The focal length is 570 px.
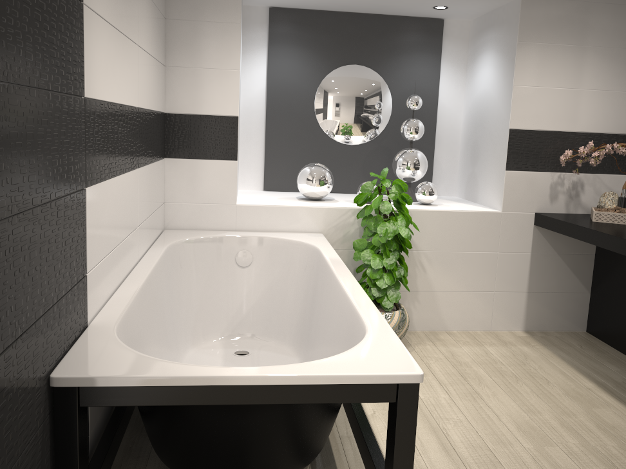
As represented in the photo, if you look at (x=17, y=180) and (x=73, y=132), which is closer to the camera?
(x=17, y=180)

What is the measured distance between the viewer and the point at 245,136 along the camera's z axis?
440 cm

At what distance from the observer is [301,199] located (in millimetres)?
4031

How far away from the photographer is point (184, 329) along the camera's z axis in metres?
3.31

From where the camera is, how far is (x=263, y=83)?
435 centimetres

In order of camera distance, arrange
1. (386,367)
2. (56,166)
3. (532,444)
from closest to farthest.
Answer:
1. (56,166)
2. (386,367)
3. (532,444)

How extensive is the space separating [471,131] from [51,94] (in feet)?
11.6

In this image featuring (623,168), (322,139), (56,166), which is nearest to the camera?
(56,166)

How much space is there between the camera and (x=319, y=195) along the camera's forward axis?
3.96 meters

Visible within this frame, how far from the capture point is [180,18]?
11.2 feet

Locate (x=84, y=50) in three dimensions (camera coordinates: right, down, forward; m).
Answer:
(-0.70, -0.56, 1.72)

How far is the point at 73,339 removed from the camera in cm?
172

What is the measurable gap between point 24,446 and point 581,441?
231cm

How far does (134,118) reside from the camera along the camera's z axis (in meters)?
2.53

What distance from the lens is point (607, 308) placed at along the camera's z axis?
3.86 metres

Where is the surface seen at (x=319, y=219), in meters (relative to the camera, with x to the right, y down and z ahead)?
(0.04, -0.10, 3.73)

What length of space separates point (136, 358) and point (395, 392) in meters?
0.74

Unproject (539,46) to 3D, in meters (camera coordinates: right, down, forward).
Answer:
(1.48, -1.23, 3.69)

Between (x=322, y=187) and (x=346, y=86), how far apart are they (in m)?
0.95

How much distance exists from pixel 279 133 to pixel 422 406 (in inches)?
93.8

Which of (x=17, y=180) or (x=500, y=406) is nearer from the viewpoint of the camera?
(x=17, y=180)

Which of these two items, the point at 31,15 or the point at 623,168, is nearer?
the point at 31,15

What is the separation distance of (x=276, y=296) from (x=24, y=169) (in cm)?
235
